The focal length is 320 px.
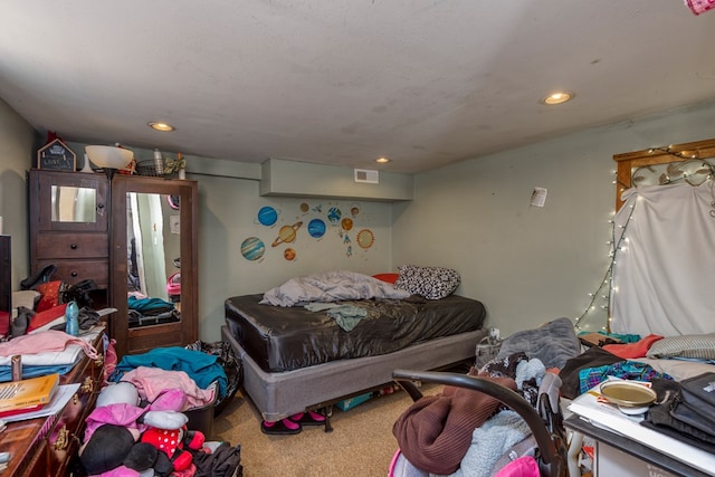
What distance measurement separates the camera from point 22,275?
7.16 ft

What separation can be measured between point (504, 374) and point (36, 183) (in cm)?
316

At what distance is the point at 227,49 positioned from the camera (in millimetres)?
1364

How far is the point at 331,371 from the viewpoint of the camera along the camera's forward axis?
7.73 feet

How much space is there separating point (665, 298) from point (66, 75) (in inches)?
141

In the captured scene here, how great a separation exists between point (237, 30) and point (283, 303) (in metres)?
2.20

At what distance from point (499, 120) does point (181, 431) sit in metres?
2.62

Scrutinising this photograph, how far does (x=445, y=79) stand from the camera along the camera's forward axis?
1632 mm

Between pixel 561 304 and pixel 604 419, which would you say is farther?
pixel 561 304

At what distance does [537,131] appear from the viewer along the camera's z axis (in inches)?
96.3

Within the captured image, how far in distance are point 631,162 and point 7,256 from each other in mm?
3575

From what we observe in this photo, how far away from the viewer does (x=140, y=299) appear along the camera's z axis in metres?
2.64

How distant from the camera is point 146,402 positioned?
177 centimetres

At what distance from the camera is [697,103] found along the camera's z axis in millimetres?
1938

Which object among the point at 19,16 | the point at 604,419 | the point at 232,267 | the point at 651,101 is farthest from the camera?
the point at 232,267

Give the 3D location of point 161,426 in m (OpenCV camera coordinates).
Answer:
(-0.88, 0.84, 1.45)

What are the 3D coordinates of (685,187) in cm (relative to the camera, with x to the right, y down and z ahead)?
(201, -31, 197)

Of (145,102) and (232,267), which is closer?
(145,102)

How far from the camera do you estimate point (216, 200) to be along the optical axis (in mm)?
3416

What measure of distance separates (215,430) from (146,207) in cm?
182

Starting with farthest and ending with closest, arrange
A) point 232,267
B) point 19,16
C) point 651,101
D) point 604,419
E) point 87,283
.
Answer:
point 232,267
point 87,283
point 651,101
point 19,16
point 604,419

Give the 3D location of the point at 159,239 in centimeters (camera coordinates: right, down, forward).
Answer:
(-170, 1, 276)

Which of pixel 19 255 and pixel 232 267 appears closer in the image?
pixel 19 255
